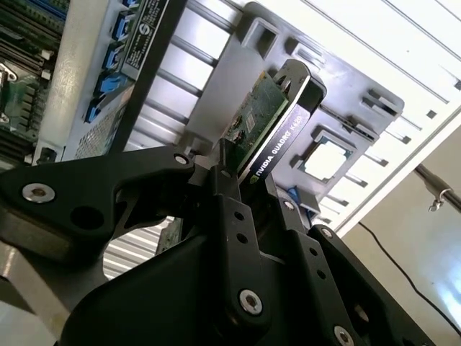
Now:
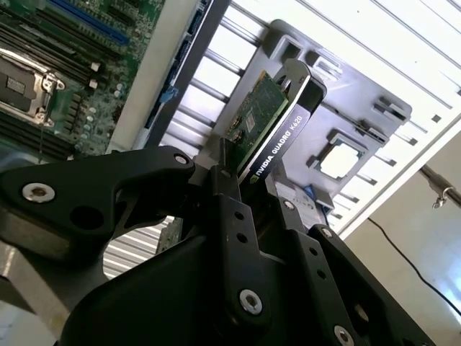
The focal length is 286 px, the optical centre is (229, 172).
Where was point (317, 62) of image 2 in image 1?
[296, 50]
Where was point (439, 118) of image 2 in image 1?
[435, 114]
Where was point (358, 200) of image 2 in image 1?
[347, 203]
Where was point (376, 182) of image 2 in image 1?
[366, 183]
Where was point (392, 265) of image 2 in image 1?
[389, 268]
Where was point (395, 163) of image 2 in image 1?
[386, 163]
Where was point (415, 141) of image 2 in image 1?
[409, 139]
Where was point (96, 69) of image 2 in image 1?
[47, 57]
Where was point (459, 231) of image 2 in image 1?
[458, 232]
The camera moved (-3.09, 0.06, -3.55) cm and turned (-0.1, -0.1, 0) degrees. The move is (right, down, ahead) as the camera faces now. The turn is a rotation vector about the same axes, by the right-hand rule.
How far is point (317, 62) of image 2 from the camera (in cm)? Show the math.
Same point in image 1: (296, 50)
Lens distortion: small
Corrected for the turn = (296, 50) rotated by (0.1, 0.1, 0) degrees = (297, 49)
Parallax in x = 297 - 317 = -20 px
Pixels from centre = 297 - 229 = 68 px
Depth = (focal length × move right - pixels from centre × move ahead) / parallax = (286 × (-3.09) - 68 × (-3.55)) / (-20) = (-883.74 - (-241.4)) / (-20) = -642.34 / (-20) = 32.1 cm
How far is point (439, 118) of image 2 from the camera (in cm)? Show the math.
Same point in image 1: (435, 114)
Lens distortion: small
Corrected for the turn = (435, 114) rotated by (0.1, 0.1, 0) degrees = (436, 113)
Parallax in y = 113 - 118 = -5 px, too small to triangulate
Estimated depth ≈ 37.9 cm
